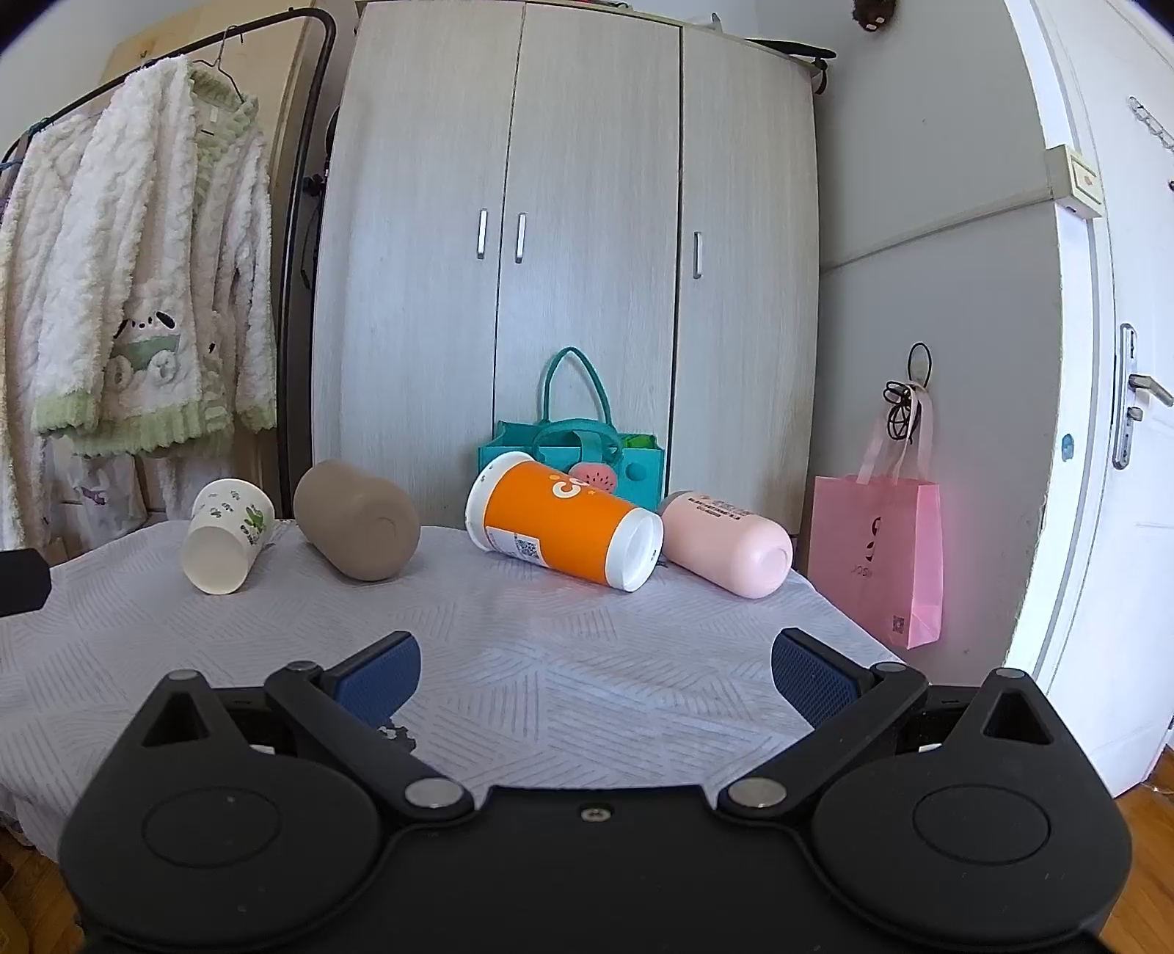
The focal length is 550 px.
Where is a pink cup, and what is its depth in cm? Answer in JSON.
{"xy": [727, 541], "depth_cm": 37.6}
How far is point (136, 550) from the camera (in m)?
0.34
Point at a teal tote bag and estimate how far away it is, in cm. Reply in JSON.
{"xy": [580, 448], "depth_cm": 83.7}
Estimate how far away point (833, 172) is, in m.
0.98
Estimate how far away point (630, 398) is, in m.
1.03
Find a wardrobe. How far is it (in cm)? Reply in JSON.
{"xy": [566, 279], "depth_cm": 95.1}
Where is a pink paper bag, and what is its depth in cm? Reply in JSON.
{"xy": [881, 551], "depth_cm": 80.2}
